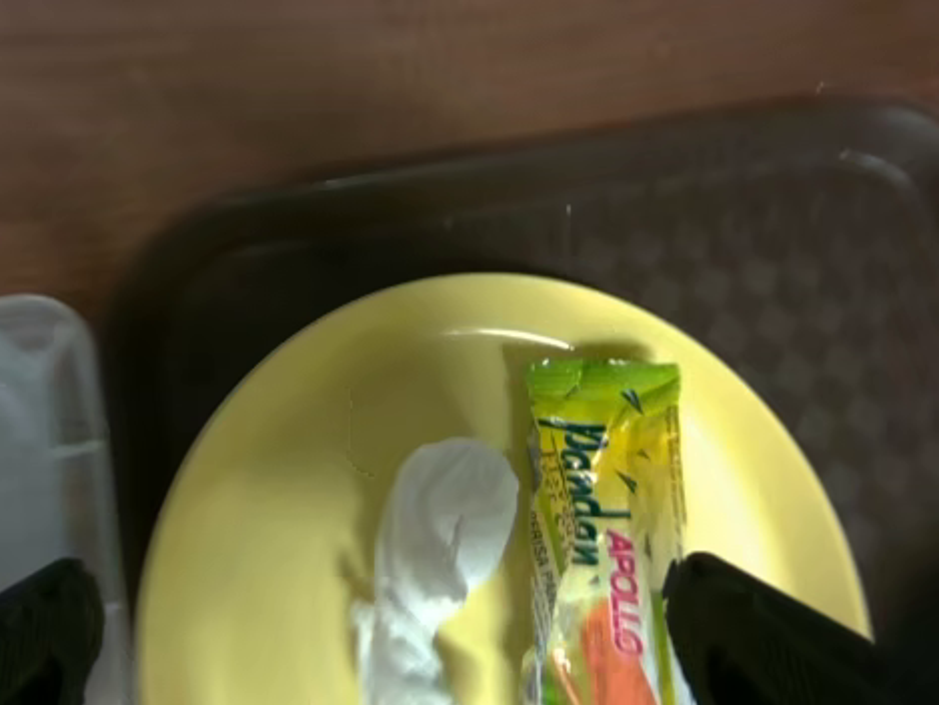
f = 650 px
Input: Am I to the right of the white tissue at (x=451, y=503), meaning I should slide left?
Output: No
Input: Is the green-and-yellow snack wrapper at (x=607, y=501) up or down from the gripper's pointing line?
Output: Down
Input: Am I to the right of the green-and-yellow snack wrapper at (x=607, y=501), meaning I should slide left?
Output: No
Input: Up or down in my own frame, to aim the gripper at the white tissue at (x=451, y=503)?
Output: Down
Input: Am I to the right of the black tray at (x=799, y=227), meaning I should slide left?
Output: No
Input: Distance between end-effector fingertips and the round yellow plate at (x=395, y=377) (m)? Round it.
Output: 0.10 meters
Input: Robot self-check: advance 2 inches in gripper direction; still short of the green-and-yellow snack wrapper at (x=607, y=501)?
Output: Yes
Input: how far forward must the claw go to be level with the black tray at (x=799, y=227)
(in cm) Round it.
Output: 16 centimeters
